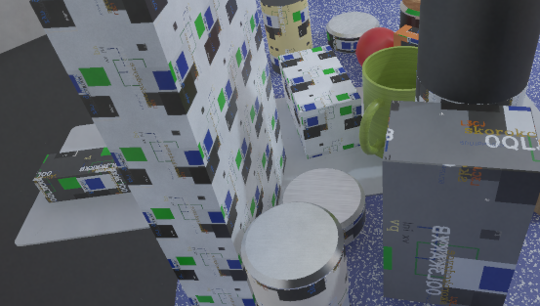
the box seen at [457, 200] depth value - 28.8 cm
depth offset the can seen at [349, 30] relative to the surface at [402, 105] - 36.3 cm
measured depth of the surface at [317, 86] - 51.8 cm
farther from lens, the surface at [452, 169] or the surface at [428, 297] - The surface at [428, 297]
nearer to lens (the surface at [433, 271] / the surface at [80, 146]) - The surface at [433, 271]
